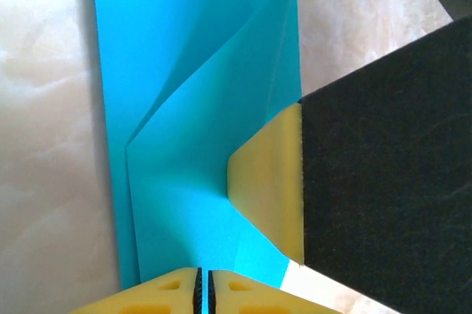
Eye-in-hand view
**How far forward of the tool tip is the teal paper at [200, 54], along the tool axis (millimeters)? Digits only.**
43

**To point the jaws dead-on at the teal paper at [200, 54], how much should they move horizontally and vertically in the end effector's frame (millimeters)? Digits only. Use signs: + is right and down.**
[-2, -57]

